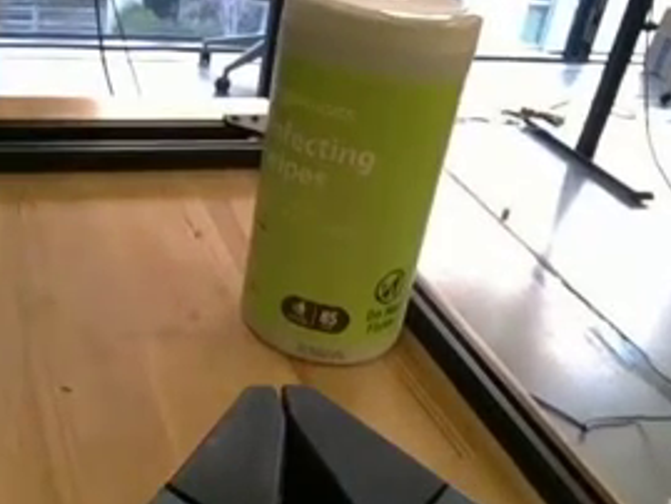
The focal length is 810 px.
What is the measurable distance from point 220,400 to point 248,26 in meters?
3.352

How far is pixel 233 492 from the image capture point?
0.071 m

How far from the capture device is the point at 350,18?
40.9cm

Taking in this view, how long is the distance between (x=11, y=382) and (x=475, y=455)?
0.856 ft

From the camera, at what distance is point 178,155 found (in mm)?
714

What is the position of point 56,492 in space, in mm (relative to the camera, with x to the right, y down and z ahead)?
(-135, 116, 370)

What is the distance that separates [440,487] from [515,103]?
3.880 meters

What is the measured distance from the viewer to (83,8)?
3.461m

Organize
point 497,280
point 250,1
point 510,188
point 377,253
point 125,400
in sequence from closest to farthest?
point 125,400, point 377,253, point 497,280, point 510,188, point 250,1

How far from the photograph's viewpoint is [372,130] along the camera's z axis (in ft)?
1.409

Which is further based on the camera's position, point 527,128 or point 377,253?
point 527,128

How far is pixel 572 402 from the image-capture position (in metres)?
1.963

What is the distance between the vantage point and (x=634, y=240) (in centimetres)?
283.8

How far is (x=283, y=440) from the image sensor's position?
8.5cm

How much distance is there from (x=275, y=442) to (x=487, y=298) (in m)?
2.286

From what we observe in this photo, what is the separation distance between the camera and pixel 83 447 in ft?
1.313

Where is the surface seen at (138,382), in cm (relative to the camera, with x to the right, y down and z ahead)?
(-11.4, 7.5, 45.2)

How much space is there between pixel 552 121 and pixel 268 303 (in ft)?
11.121

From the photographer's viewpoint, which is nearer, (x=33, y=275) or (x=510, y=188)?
(x=33, y=275)

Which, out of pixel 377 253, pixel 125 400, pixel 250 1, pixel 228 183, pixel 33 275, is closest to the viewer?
pixel 125 400

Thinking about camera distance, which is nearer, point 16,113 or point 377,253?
point 377,253

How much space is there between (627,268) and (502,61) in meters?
1.919

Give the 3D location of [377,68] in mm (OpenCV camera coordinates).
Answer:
(19, -91, 414)
